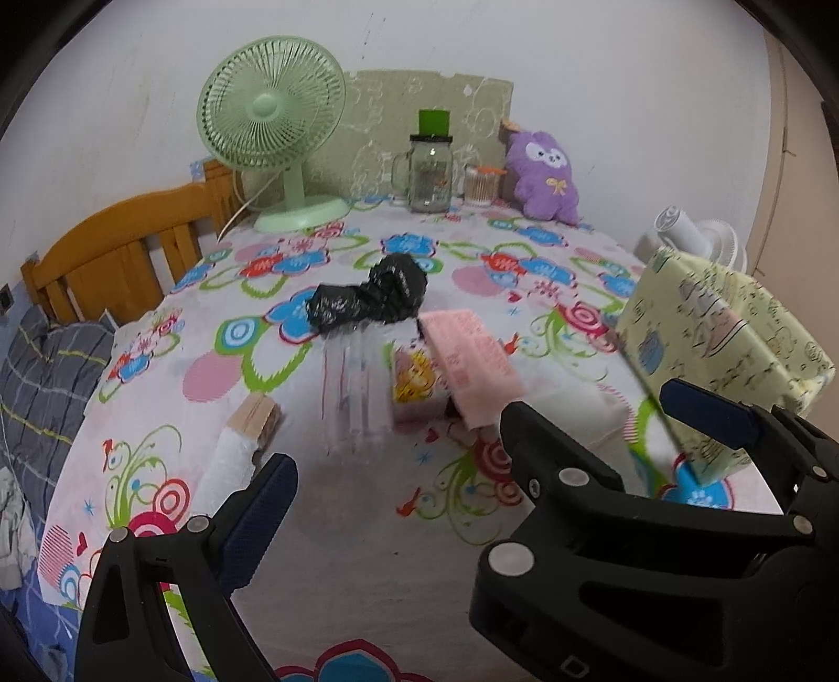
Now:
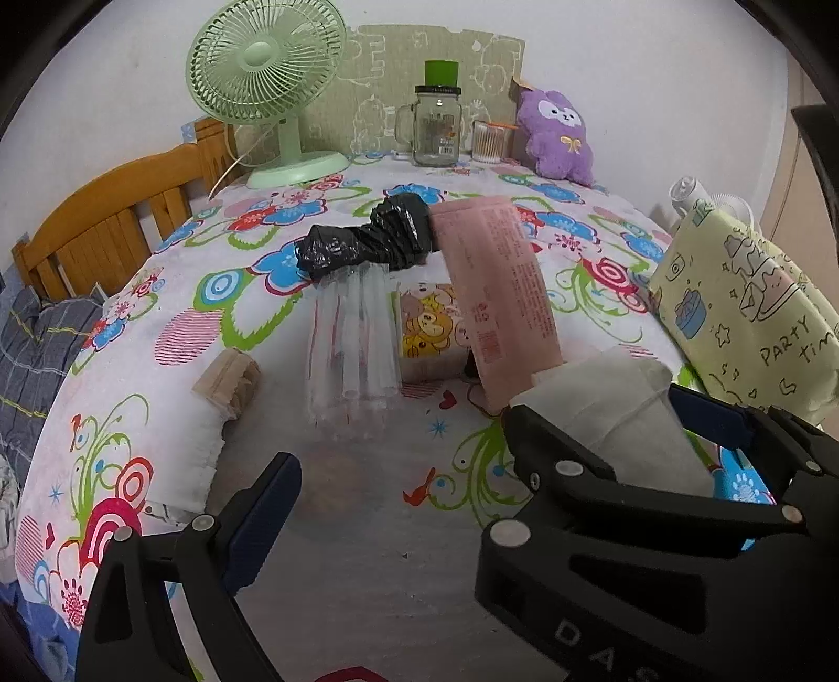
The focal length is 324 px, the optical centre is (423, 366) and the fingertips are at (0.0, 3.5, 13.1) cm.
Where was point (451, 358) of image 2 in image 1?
[434, 403]
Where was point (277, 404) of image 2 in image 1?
[296, 437]
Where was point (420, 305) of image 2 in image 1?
[410, 359]
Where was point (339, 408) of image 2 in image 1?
[346, 442]
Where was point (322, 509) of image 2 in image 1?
[331, 519]
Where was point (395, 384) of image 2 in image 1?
[390, 423]
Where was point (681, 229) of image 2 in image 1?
[644, 274]
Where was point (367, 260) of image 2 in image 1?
[366, 317]
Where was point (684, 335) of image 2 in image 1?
[646, 371]
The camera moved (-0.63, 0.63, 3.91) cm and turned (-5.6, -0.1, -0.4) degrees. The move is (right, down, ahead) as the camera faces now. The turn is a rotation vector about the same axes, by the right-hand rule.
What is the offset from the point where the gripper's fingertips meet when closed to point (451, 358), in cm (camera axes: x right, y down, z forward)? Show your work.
Same point in image 1: (434, 403)
Lens distortion: small
With the camera's turn undone = (434, 403) rotated by (5.6, 0.1, 0.4) degrees = (434, 371)
Shift in x = 434 − 451 = -17 px
Pixels from centre = 434 − 423 = 11 px
Depth = (focal length × move right − pixels from centre × move ahead) / shift = (324 × (-0.63) − 11 × 3.91) / (-17) = (-204.12 − 43.01) / (-17) = -247.13 / (-17) = 14.5 cm
Right of the camera = (x − centre x) × depth / focal length = (451 − 423) × 14.5 / 324 = 1.3 cm
Down from the camera = (y − centre y) × depth / focal length = (358 − 366) × 14.5 / 324 = -0.4 cm
From the fingertips = (right, down, depth) − fingertips = (1.3, -0.4, 14.5) − (0.0, 3.5, 13.1) = (1.3, -3.9, 1.4) cm
Would closing now pinch that exact spot? no
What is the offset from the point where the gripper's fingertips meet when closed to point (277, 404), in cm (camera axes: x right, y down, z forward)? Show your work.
Same point in image 1: (296, 437)
Lens distortion: small
With the camera's turn undone = (296, 437) rotated by (5.6, 0.1, 0.4) degrees = (298, 404)
Shift in x = 298 − 277 = 21 px
Pixels from centre = 298 − 423 = -125 px
Depth = (focal length × move right − pixels from centre × move ahead) / shift = (324 × (-0.63) − (-125) × 3.91) / 21 = (-204.12 − (-488.75)) / 21 = 284.63 / 21 = 13.6 cm
Right of the camera ≈ -6.6 cm
Down from the camera ≈ 1.7 cm
From the fingertips = (right, down, depth) − fingertips = (-6.6, 1.7, 13.6) − (0.0, 3.5, 13.1) = (-6.6, -1.8, 0.5) cm
Would closing now pinch that exact spot? no
